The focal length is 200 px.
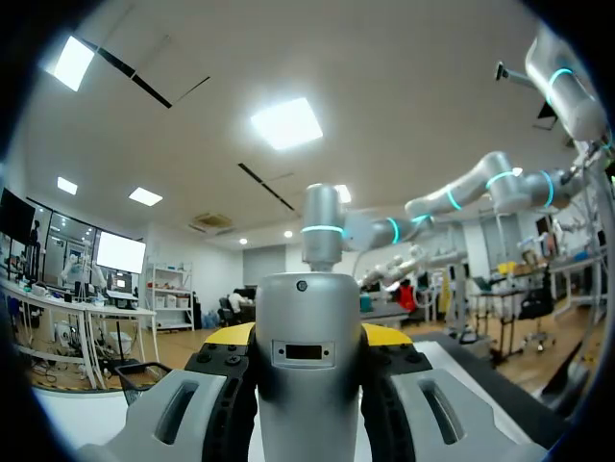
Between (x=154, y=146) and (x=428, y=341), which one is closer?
(x=428, y=341)

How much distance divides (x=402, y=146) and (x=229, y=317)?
5027 millimetres

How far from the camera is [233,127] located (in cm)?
188.3

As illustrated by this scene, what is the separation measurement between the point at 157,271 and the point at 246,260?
2.693 m

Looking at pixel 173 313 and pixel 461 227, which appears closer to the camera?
pixel 173 313

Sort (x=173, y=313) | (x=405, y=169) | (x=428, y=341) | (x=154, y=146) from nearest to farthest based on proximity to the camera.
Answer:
(x=428, y=341) < (x=154, y=146) < (x=405, y=169) < (x=173, y=313)

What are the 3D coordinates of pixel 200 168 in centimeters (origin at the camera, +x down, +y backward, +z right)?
(-97.3, -245.4, -158.2)

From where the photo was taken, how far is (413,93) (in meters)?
1.480

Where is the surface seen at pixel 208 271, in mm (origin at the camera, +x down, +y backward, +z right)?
(927, -4979, -2833)

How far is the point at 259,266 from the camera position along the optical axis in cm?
563.8

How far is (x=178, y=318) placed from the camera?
380.6 centimetres

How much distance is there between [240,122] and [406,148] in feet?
6.849

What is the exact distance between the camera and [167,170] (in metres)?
2.318

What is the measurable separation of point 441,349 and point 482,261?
5176 millimetres

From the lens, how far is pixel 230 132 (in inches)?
76.34

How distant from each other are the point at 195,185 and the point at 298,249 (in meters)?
3.241

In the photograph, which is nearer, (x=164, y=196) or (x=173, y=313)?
(x=164, y=196)

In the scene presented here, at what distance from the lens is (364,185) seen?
3.238 m

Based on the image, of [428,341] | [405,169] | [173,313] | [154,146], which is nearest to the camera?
[428,341]

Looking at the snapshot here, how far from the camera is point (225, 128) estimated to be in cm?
186.7

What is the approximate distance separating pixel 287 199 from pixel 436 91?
2.926 meters

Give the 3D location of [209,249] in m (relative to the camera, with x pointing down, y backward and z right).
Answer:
(0.334, -5.169, -2.880)

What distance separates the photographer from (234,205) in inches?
142.97
